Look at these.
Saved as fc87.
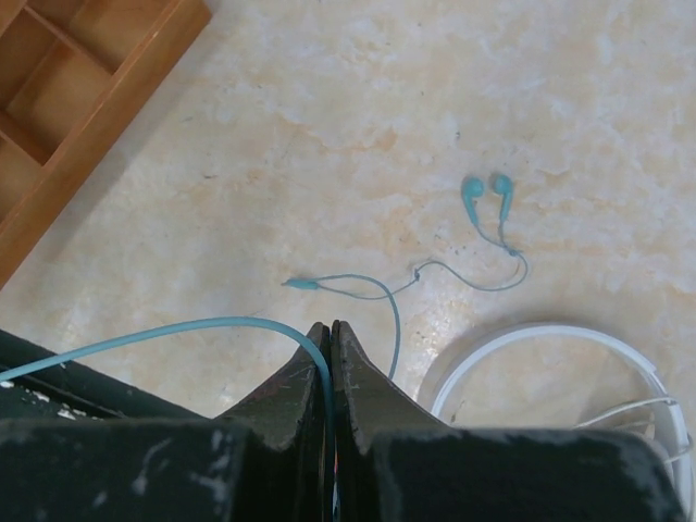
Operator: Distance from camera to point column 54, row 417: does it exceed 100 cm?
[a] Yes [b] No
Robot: [b] No
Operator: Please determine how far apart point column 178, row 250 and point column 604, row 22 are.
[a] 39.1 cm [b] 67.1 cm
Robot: [a] 39.1 cm
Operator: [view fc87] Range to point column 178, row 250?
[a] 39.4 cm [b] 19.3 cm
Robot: [a] 39.4 cm
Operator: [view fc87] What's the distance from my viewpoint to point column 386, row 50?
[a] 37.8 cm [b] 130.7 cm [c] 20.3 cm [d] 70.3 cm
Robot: [a] 37.8 cm
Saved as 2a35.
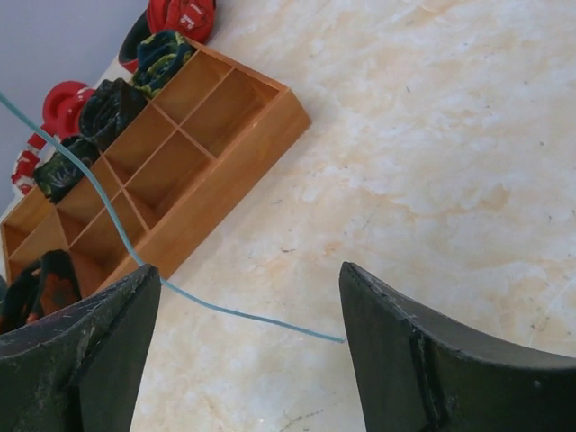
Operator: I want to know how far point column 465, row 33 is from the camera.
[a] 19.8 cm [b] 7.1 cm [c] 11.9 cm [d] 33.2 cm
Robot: [d] 33.2 cm
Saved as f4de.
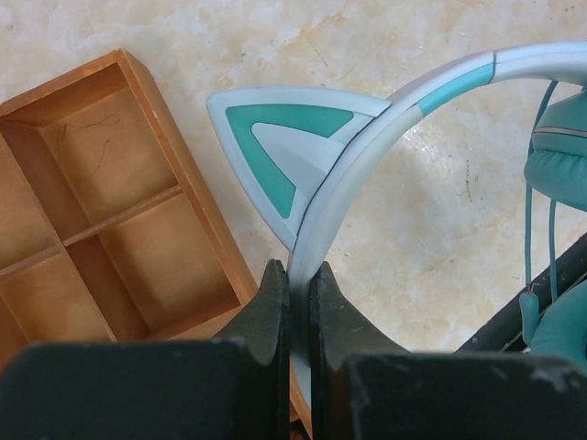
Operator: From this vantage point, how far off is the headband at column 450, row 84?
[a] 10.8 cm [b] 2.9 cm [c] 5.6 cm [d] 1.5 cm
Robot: [a] 10.8 cm
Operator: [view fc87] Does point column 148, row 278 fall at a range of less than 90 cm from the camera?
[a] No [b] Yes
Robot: [b] Yes
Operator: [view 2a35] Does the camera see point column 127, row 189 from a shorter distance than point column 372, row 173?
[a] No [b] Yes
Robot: [a] No
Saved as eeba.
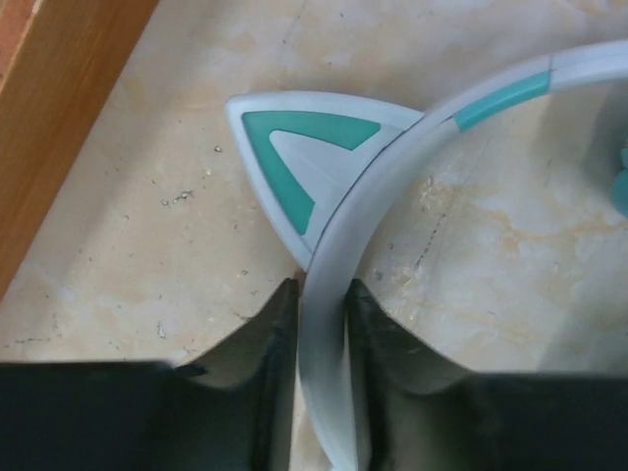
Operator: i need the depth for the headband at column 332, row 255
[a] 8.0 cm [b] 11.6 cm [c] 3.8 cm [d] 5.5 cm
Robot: [b] 11.6 cm
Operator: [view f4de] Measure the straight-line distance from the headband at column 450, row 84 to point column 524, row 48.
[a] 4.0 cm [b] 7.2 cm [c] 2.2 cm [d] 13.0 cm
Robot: [c] 2.2 cm
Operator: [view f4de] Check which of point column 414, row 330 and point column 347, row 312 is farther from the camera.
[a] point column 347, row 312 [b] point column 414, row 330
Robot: [b] point column 414, row 330
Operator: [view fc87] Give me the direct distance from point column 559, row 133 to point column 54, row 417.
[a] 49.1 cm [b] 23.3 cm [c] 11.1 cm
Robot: [a] 49.1 cm
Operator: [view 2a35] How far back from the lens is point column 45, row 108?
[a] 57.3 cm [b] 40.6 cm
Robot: [a] 57.3 cm
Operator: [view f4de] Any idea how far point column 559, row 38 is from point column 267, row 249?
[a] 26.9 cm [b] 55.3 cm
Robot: [a] 26.9 cm
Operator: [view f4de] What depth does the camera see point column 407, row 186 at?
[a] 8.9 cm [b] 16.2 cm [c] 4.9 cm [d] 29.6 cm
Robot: [d] 29.6 cm
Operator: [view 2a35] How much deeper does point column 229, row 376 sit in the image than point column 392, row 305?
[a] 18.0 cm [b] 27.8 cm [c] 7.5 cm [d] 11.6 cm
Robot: [a] 18.0 cm
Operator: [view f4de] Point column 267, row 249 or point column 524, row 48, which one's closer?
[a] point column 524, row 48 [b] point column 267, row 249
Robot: [a] point column 524, row 48
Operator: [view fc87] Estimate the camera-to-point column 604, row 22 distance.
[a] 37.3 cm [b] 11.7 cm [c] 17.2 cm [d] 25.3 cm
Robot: [a] 37.3 cm
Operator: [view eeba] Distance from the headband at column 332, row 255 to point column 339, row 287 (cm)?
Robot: 1.0 cm
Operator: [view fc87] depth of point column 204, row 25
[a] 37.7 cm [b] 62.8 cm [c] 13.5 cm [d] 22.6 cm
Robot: [a] 37.7 cm
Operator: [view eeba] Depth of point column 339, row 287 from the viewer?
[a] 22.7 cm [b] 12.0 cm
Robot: [b] 12.0 cm
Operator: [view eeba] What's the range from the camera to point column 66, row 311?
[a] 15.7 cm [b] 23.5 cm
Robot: [a] 15.7 cm
